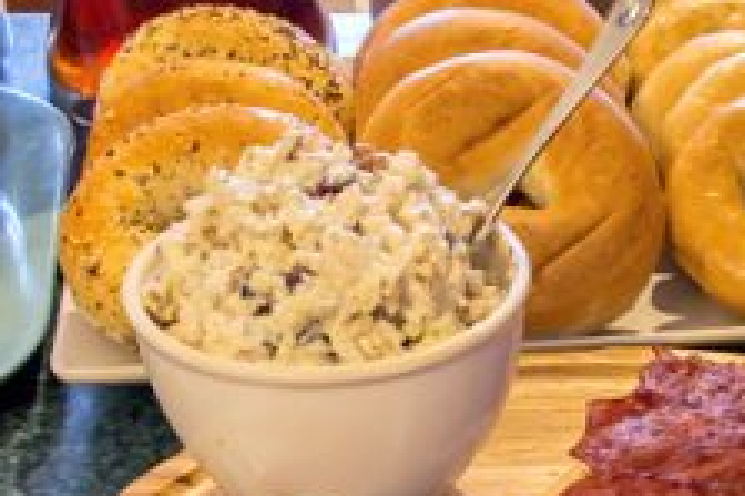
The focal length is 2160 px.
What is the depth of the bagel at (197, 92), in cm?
106.2
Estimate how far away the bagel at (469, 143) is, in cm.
105.2
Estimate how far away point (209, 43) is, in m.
1.132
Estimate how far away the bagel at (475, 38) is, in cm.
111.8
